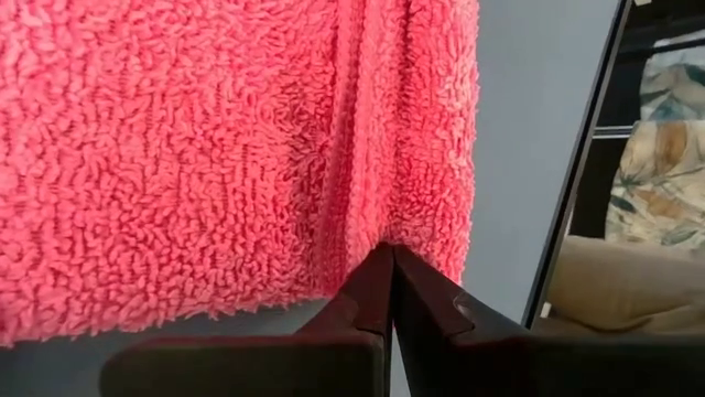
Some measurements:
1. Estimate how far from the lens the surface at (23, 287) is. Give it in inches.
roughly 2.8 inches
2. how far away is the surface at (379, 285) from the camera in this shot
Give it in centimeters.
roughly 7.9 centimeters
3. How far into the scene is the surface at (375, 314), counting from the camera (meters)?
roughly 0.065 meters
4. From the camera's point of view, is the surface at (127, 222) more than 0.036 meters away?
yep
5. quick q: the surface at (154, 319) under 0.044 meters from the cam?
nope
